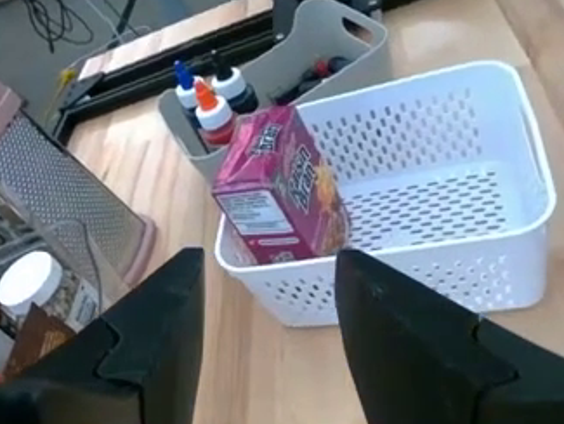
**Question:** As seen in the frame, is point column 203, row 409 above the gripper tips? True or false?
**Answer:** False.

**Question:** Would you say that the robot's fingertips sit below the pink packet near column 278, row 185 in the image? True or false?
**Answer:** True.

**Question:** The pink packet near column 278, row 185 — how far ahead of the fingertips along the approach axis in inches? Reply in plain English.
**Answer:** 8.2 inches in the pointing direction.

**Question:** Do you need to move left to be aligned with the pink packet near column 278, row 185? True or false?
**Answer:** false

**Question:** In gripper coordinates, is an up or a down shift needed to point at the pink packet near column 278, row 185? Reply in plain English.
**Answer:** It's down in the gripper's frame.

